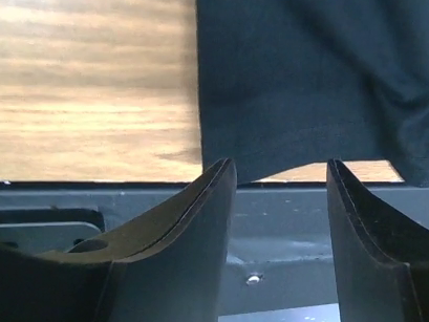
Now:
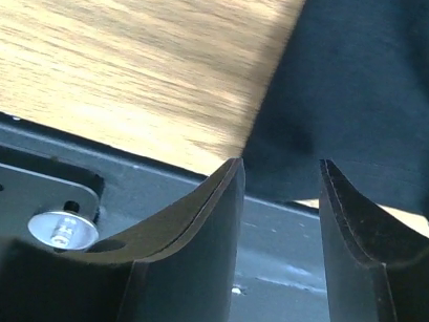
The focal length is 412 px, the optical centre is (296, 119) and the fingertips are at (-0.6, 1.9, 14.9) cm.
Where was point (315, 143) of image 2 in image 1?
[257, 122]
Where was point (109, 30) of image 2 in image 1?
[52, 84]
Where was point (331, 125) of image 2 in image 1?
[266, 103]
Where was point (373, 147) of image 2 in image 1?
[312, 111]
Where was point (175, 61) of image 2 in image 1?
[116, 92]
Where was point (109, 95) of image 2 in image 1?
[75, 139]
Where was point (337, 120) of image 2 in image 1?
[269, 98]
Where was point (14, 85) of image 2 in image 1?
out of view
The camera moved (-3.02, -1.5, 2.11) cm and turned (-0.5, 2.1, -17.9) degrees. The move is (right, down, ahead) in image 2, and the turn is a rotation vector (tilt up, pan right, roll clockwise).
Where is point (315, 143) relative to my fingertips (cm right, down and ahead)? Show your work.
In image 1: (257, 122)
Lens distortion: small
Without the rotation = (257, 122) rotated by (0.5, -2.1, 17.9) degrees = (243, 104)
Parallax in x = 243 - 315 = -72 px
Pixels from centre = 243 - 296 = -53 px
Depth = (focal length × move right - pixels from centre × move ahead) / parallax = (412 × (-3.02) - (-53) × 2.11) / (-72) = (-1244.24 - (-111.83)) / (-72) = -1132.41 / (-72) = 15.7 cm
Right of the camera = (x - centre x) × depth / focal length = (315 - 296) × 15.7 / 412 = 0.7 cm
Down from the camera = (y - centre y) × depth / focal length = (143 - 119) × 15.7 / 412 = 0.9 cm
From the fingertips = (right, down, depth) - fingertips = (0.7, 0.9, 15.7) - (-0.6, 1.9, 14.9) = (1.3, -1.0, 0.8) cm
Is that point where the fingertips would close? maybe
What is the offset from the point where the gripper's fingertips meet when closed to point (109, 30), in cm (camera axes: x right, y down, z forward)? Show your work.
In image 1: (52, 84)
Lens distortion: small
Without the rotation = (52, 84) rotated by (0.5, -2.1, 17.9) degrees = (55, 2)
Parallax in x = 55 - 109 = -54 px
Pixels from centre = 55 - 296 = -241 px
Depth = (focal length × move right - pixels from centre × move ahead) / parallax = (412 × (-3.02) - (-241) × 2.11) / (-54) = (-1244.24 - (-508.51)) / (-54) = -735.73 / (-54) = 13.6 cm
Right of the camera = (x - centre x) × depth / focal length = (109 - 296) × 13.6 / 412 = -6.2 cm
Down from the camera = (y - centre y) × depth / focal length = (30 - 119) × 13.6 / 412 = -2.9 cm
From the fingertips = (right, down, depth) - fingertips = (-6.2, -2.9, 13.6) - (-0.6, 1.9, 14.9) = (-5.6, -4.8, -1.3) cm
Is that point where the fingertips would close? no
